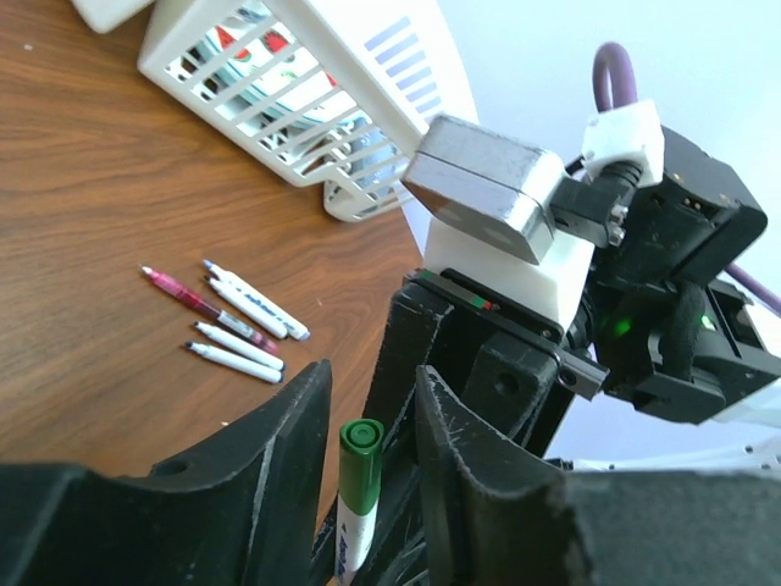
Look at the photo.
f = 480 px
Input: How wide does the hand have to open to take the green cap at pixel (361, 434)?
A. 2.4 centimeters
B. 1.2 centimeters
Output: B
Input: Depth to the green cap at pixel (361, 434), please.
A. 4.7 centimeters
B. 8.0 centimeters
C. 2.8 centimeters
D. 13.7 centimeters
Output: D
